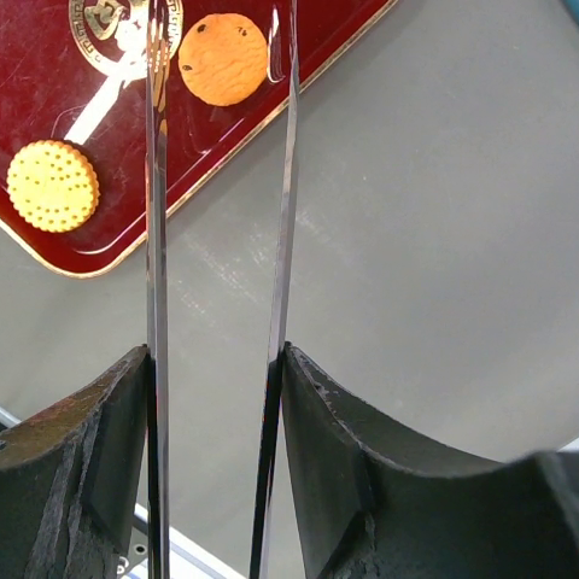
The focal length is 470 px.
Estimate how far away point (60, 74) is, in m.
0.238
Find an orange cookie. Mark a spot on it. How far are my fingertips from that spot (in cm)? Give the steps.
Where the fingertips would meet: at (216, 357), depth ≈ 14.9 cm
Orange cookie: at (223, 51), depth ≈ 22.7 cm
Ahead = object depth - fingertip depth = 22.7 - 14.9 = 7.8 cm
Right of the fingertips ≈ 0.2 cm
Down from the fingertips ≈ -13.7 cm
Straight-line distance = √(ahead² + right² + down²) = √(7.8² + 0.2² + (-13.7)²) = 15.8 cm
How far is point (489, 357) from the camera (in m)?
0.299
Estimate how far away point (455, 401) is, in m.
0.312
